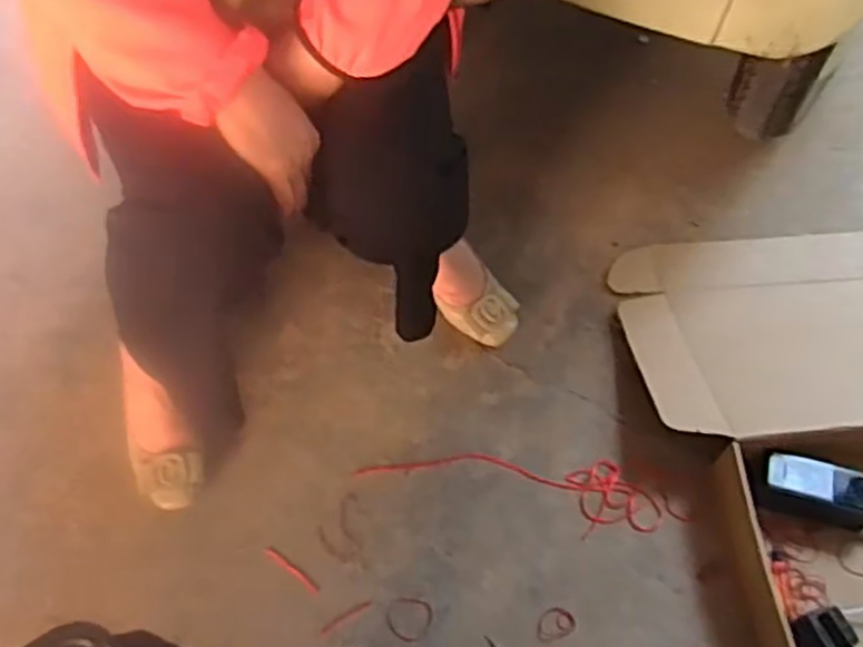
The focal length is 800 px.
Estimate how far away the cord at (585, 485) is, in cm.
94.9
